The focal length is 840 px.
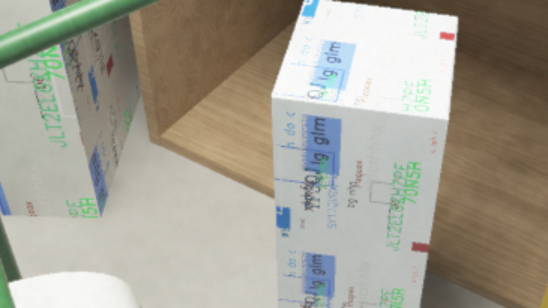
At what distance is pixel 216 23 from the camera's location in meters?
0.58

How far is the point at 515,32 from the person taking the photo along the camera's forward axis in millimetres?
616

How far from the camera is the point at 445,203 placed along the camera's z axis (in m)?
0.53

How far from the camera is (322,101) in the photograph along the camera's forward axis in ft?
1.09
